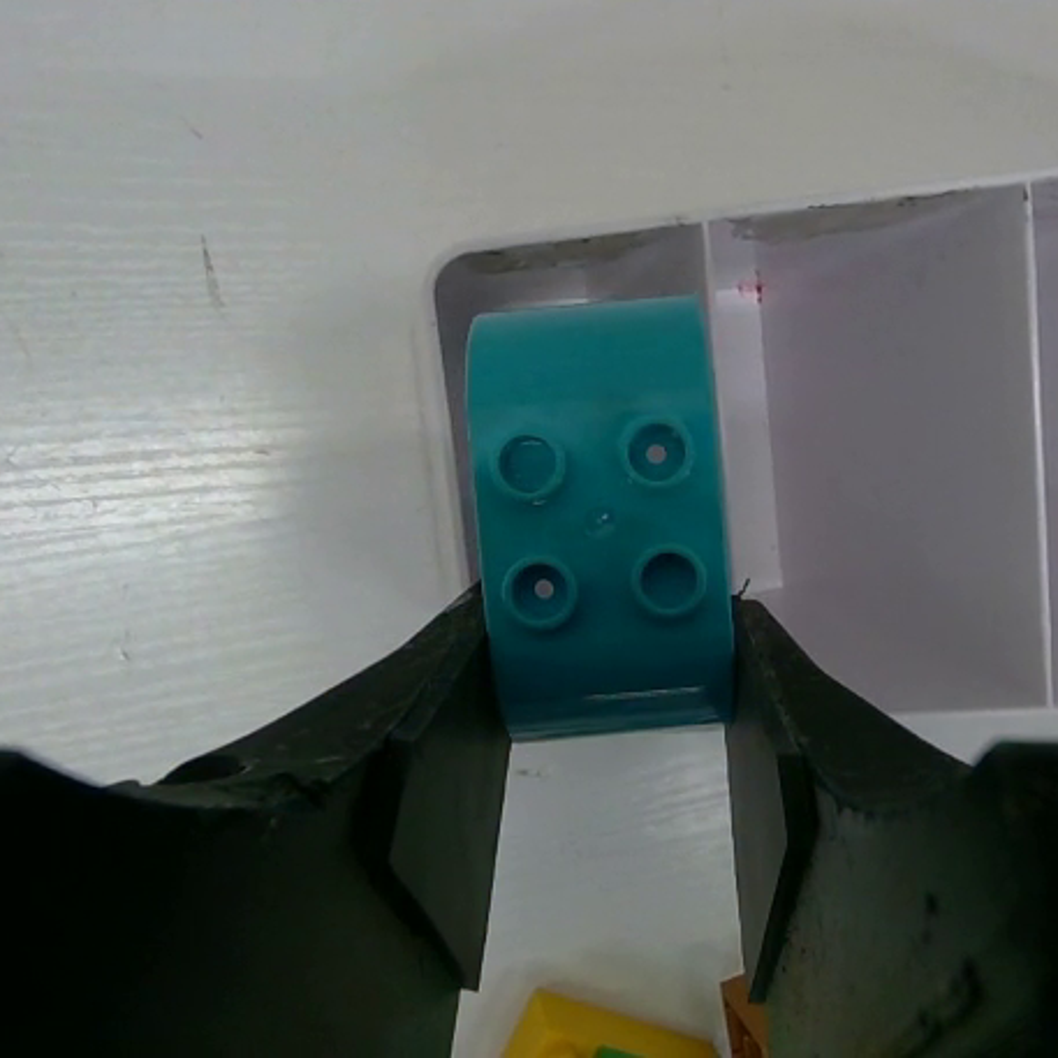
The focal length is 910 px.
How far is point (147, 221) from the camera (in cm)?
21.0
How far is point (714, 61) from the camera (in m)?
0.251
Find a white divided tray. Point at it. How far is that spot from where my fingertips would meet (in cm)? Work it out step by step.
Where the fingertips would meet: at (620, 612), depth ≈ 14.9 cm
White divided tray: at (943, 531), depth ≈ 18.4 cm
Forward = object depth - fingertip depth = 18.4 - 14.9 = 3.5 cm
Right of the fingertips ≈ 6.4 cm
Down from the fingertips ≈ -1.2 cm
Total distance = √(forward² + right² + down²) = √(3.5² + 6.4² + (-1.2)²) = 7.4 cm
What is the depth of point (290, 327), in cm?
22.3
